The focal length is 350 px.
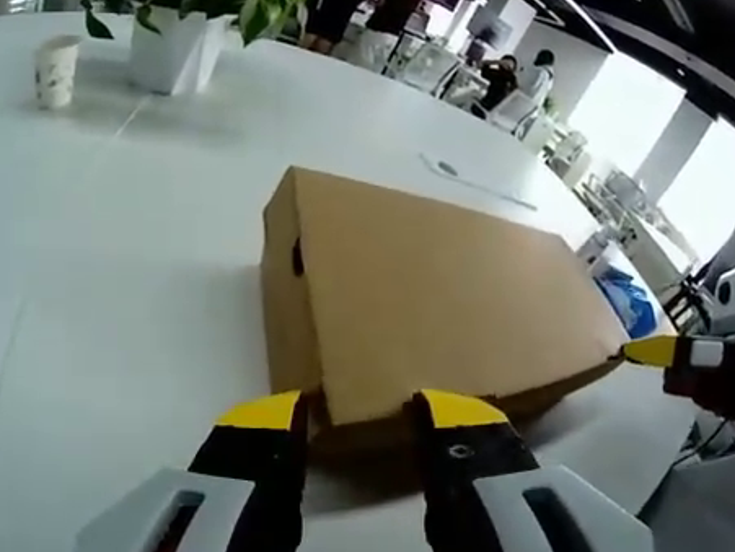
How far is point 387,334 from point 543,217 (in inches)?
25.08

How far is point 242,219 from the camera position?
0.935ft

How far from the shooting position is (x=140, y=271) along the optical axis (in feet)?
0.676

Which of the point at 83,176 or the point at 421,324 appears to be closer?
the point at 421,324

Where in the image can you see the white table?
(26, 280)

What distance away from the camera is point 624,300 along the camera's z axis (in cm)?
43.6

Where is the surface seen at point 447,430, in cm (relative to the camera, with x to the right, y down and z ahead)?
(2.1, 4.2, 8.5)

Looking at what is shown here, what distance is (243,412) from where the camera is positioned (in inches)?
3.72

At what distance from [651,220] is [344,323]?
16.117 ft

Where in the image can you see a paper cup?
(56, 70)

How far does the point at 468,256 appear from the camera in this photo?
20.3 centimetres

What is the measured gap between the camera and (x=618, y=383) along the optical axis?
362mm

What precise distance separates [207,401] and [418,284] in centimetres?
13.7

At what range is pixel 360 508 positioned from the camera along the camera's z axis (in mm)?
169

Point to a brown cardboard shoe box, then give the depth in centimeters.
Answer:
(434,287), 17.3 centimeters

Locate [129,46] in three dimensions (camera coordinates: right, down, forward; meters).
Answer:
(-0.473, -0.436, 0.438)

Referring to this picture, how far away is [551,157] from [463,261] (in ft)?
16.075

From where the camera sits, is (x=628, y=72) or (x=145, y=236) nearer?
(x=145, y=236)

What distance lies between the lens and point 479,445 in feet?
0.254

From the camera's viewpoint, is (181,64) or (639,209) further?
(639,209)
